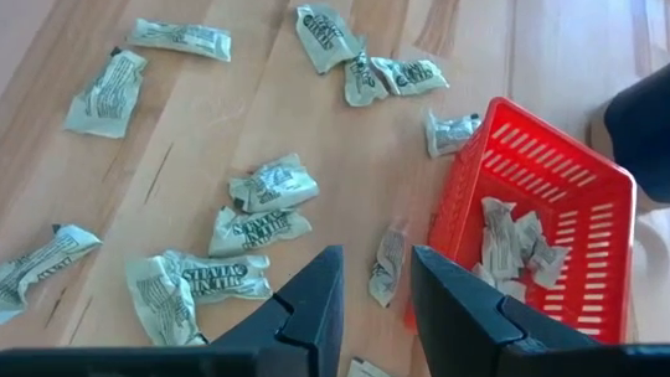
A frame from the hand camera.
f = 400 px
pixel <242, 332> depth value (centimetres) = 6
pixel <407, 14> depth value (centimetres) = 32
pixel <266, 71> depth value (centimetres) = 26
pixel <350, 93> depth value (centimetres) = 27
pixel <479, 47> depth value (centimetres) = 33
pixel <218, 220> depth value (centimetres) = 22
